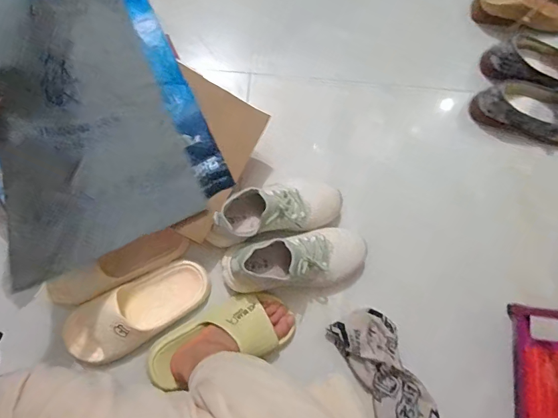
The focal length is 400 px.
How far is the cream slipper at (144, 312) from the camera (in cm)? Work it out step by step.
Opposite edges: (66, 348), (208, 277)
Physical size parallel to the image plane ~ 27.8 cm
Size in pixels = sqrt((208 - 66)**2 + (348 - 277)**2) = 159 px
Distance from the camera = focal length * physical size / size in pixels = 400 * 27.8 / 159 = 69.9 cm
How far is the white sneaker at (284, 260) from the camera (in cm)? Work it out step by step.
Opposite edges: (222, 277), (367, 250)
Physical size parallel to the image plane ~ 25.2 cm
Size in pixels = sqrt((367 - 222)**2 + (277 - 250)**2) = 147 px
Distance from the camera = focal length * physical size / size in pixels = 400 * 25.2 / 147 = 68.6 cm
